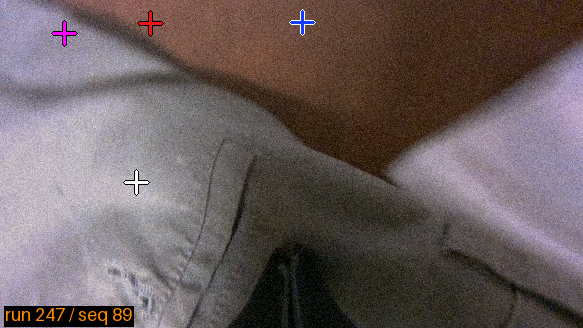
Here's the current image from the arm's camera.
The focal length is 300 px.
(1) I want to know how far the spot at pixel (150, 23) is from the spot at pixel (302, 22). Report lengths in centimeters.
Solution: The spot at pixel (302, 22) lies at a distance from the spot at pixel (150, 23) of about 6.7 cm.
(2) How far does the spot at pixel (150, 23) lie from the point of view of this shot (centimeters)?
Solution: Measured from the camera, the spot at pixel (150, 23) is 12.5 cm away.
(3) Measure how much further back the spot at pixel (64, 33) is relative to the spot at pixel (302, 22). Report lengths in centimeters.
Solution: The spot at pixel (64, 33) sits deeper in the scene than the spot at pixel (302, 22), by 2.6 cm.
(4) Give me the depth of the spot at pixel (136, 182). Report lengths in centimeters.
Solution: The distance from the camera to the spot at pixel (136, 182) is 12.9 cm.
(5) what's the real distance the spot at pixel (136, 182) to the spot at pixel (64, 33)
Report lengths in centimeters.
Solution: The spot at pixel (64, 33) lies at a distance from the spot at pixel (136, 182) of about 7.7 cm.
